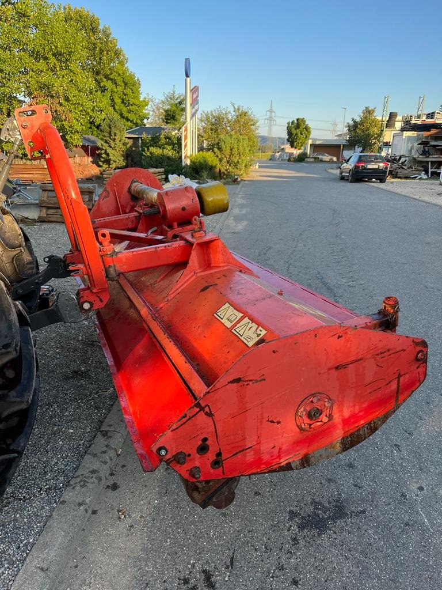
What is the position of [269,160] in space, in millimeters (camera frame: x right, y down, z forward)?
(8269, -23123, 66062)

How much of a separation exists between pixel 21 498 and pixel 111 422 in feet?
2.24

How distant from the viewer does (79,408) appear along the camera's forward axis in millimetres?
2729

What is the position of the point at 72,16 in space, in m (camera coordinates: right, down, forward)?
(-11.06, -20.68, 28.53)

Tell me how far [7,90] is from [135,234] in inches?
463

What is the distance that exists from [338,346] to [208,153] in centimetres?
1653

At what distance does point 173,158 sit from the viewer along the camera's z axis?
15.5 meters

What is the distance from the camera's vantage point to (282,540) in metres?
1.85

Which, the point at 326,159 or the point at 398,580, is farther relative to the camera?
the point at 326,159

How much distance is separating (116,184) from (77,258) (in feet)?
5.31

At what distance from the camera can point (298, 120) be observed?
64.6 metres

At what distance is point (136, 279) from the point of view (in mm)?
3049

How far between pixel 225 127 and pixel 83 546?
87.4ft

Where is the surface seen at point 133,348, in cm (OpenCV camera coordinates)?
(-56, 34, 243)

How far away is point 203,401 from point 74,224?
4.13 feet

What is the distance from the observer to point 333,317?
241cm

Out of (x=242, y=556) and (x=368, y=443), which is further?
(x=368, y=443)

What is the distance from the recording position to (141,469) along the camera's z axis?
7.48ft

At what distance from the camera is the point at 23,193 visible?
945 cm

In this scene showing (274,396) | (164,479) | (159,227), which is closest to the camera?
(274,396)

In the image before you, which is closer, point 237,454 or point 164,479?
point 237,454

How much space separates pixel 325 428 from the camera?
1.73 meters

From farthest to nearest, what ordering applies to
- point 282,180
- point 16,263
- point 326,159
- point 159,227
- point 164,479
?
1. point 326,159
2. point 282,180
3. point 159,227
4. point 16,263
5. point 164,479
